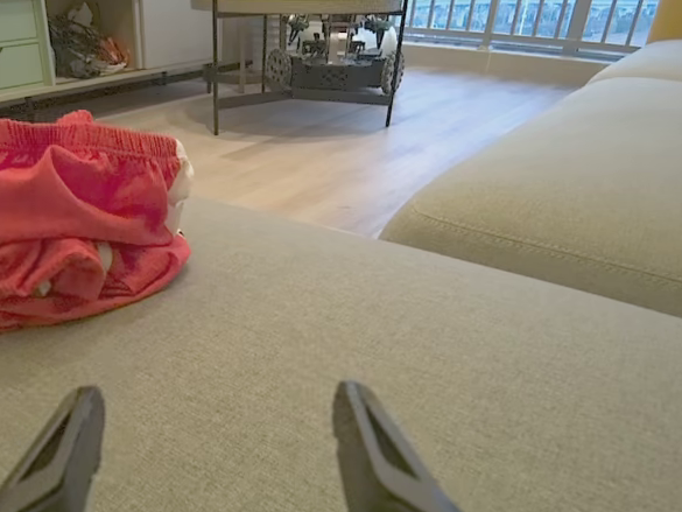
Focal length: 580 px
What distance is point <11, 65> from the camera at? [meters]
2.05

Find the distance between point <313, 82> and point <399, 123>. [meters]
0.61

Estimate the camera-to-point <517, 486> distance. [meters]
0.24

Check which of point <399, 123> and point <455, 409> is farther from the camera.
point <399, 123>

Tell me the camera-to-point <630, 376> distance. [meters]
0.33

